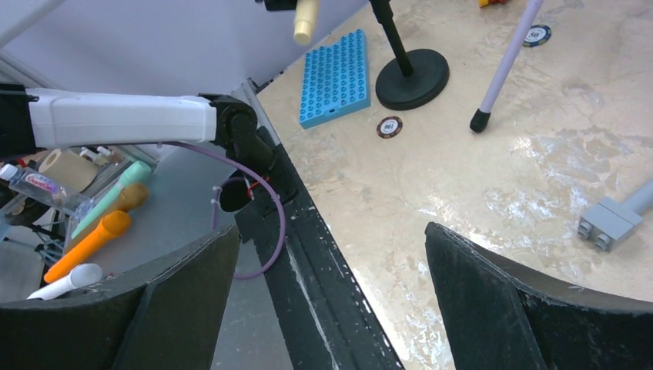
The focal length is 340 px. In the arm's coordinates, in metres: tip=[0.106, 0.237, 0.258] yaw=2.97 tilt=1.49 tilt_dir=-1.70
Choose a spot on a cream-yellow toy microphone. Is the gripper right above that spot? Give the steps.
Cream-yellow toy microphone: pixel (303, 18)
Spot straight below the gripper: (450, 355)
Error right in the picture ≈ -0.076 m
Error up in the picture ≈ 0.408 m
Picture right, in the arm's axes = (cos(yaw), sin(yaw)) = (cos(2.97), sin(2.97)) = (-0.985, 0.171)
Picture up, in the arm's axes = (-sin(yaw), cos(yaw)) = (-0.171, -0.985)
Move = error right × picture right + error up × picture up = -0.076 × (-0.985, 0.171) + 0.408 × (-0.171, -0.985) = (0.005, -0.415) m
New position = tip + move = (0.106, 0.237) + (0.005, -0.415) = (0.111, -0.178) m
Length of the move = √(0.005² + (-0.415)²) = 0.415 m
Lined up (within 0.02 m)? 0.415 ≥ 0.02, so no
